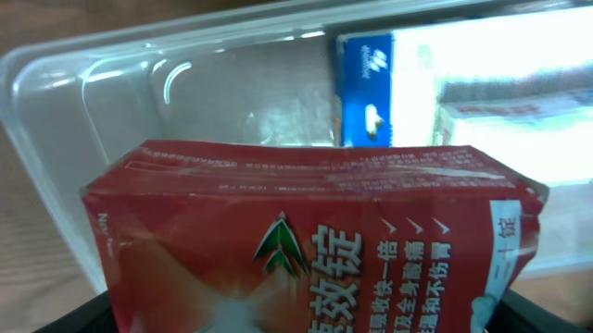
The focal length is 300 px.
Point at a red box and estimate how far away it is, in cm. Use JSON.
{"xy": [262, 240], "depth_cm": 5.6}
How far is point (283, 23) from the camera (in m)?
0.18
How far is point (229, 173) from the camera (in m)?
0.06
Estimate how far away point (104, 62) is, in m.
0.19
